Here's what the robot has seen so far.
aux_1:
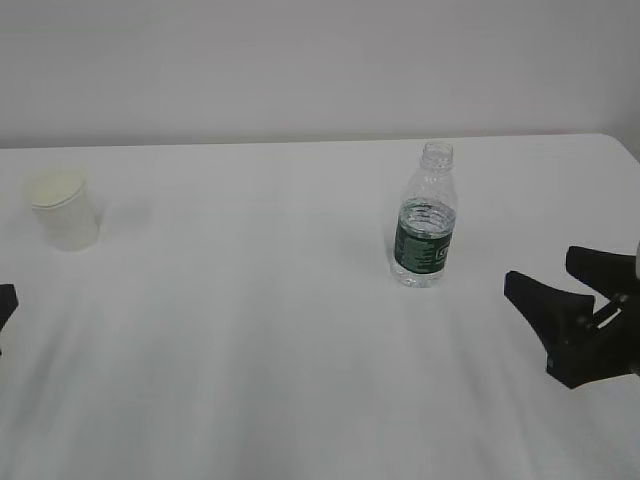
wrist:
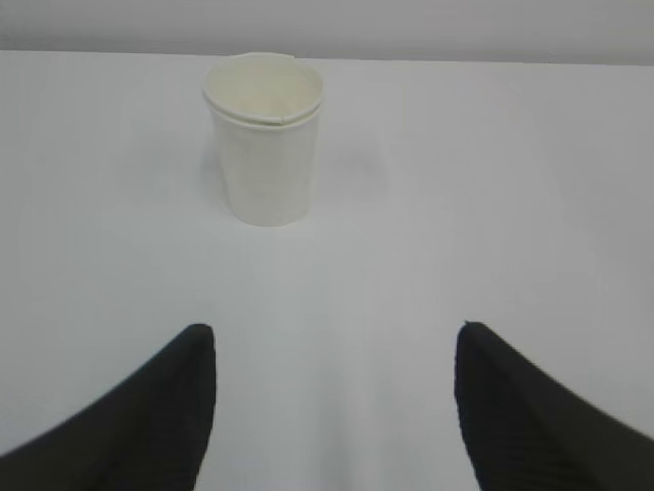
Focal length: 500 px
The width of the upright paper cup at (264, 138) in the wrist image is 5.5 centimeters.
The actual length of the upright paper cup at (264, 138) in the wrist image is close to 10.5 centimeters.
